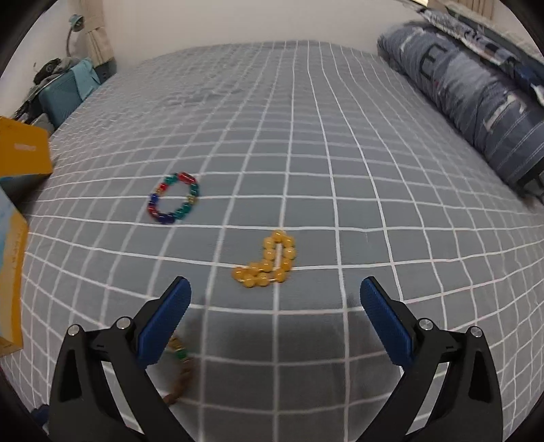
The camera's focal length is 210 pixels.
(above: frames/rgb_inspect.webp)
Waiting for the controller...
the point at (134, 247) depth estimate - 0.16 m.
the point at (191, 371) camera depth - 0.11 m.
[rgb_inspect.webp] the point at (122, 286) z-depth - 0.14 m.
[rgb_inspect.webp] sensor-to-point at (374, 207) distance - 0.20 m.
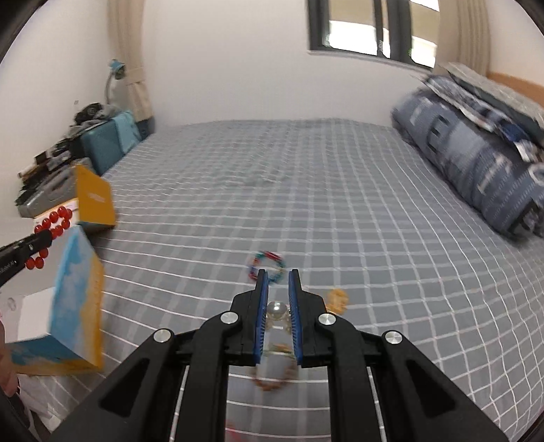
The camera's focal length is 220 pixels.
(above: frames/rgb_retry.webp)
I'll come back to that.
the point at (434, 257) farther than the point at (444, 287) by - 0.06 m.
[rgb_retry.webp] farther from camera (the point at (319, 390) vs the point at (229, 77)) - The point at (229, 77).
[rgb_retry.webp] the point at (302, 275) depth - 0.34 m.
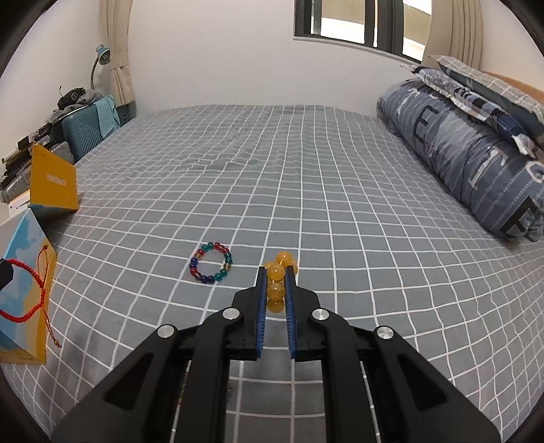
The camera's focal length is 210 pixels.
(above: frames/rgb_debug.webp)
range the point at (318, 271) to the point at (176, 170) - 0.47 m.
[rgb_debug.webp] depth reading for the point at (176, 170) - 0.52 m.
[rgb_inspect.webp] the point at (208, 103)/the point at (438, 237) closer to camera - The point at (438, 237).
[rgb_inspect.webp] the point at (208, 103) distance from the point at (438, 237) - 0.47 m.
